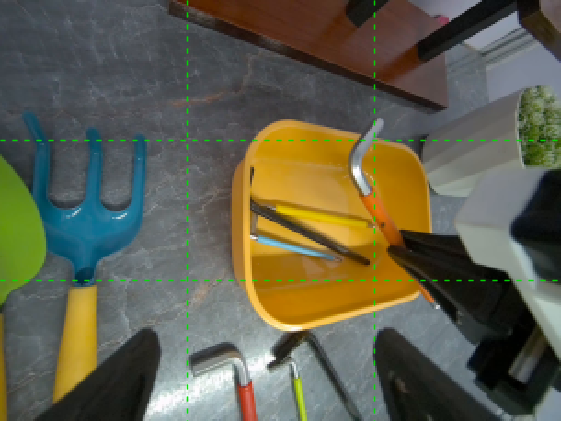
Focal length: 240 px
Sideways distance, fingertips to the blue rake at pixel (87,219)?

left 13.3 centimeters

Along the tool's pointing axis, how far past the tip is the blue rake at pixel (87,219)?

roughly 9.3 centimeters

